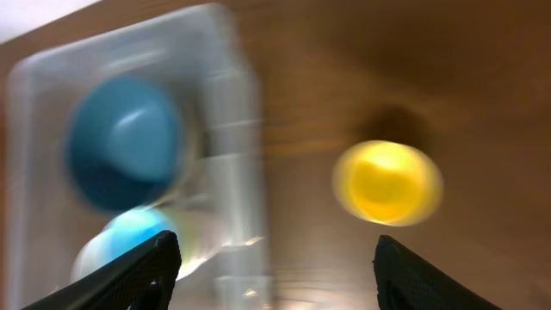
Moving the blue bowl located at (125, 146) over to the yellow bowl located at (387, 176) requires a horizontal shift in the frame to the right.
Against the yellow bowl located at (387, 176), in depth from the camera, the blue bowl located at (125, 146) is farther.
